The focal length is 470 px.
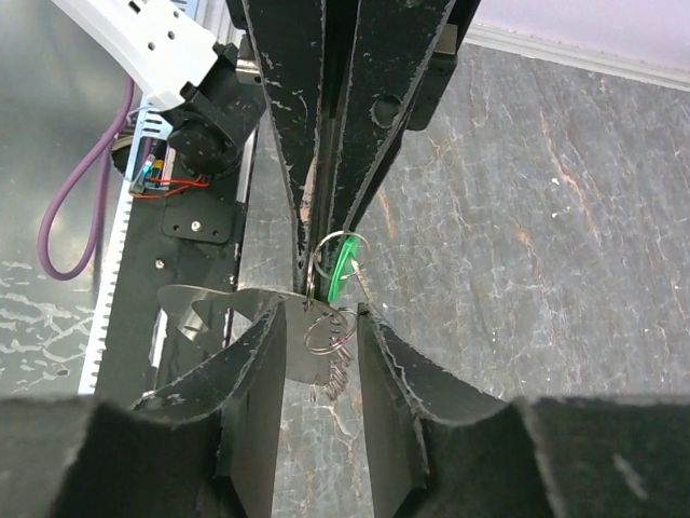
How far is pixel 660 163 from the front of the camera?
65.5cm

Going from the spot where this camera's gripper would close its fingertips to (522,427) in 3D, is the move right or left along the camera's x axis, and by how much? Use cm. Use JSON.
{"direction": "right", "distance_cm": 2.0}

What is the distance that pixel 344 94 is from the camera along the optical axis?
12.8 cm

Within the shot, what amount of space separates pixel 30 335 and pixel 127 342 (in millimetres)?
87

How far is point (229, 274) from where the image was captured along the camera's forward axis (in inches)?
18.89

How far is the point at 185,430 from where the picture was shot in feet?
0.14

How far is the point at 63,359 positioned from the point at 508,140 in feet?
1.85

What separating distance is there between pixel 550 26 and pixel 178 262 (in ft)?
2.06

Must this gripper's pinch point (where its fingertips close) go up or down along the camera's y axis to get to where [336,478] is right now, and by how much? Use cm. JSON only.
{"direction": "down", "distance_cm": 19.8}

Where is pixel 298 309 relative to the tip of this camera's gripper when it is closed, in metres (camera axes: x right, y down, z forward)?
(-0.009, 0.000, 0.013)

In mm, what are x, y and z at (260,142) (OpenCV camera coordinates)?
(-97, -132, 527)

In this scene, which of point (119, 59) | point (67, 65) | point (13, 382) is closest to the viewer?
point (119, 59)

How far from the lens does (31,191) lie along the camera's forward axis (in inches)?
17.82

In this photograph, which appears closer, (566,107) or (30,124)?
(30,124)

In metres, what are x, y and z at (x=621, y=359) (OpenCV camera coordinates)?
(0.328, 0.120, 0.563)

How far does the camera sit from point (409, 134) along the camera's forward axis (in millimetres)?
574

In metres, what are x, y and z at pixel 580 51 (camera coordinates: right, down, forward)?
(0.347, -0.307, 0.698)

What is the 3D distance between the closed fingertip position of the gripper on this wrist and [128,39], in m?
0.29

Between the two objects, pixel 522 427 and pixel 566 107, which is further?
pixel 566 107

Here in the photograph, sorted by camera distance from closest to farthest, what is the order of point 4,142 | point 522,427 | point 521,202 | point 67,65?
point 522,427 → point 4,142 → point 67,65 → point 521,202

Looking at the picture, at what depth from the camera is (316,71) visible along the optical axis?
4.77 inches

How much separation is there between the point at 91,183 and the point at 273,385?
0.45 metres

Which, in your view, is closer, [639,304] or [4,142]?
[4,142]

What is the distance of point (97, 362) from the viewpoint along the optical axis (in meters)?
0.43

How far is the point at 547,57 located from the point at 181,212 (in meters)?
0.54

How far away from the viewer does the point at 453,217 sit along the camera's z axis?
55.9 centimetres

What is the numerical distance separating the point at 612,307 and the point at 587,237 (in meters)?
0.09
